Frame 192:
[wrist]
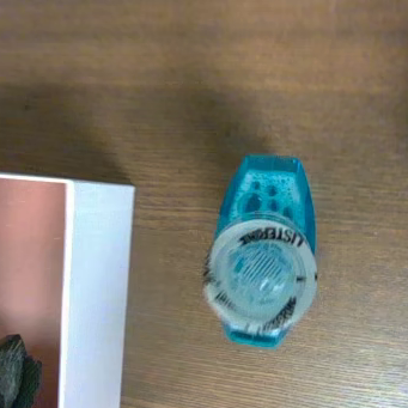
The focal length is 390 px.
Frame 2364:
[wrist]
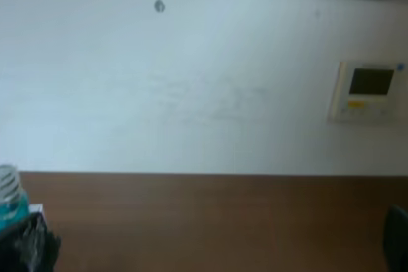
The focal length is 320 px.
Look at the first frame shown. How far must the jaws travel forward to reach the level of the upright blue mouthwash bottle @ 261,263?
Something like 1.7 cm.

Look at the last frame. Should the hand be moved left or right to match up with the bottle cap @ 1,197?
Left, I think.

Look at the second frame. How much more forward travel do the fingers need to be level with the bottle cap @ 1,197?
Estimated 19.8 cm.

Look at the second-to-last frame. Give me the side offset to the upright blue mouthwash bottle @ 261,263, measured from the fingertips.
1.3 cm right to line up with the upright blue mouthwash bottle @ 261,263.

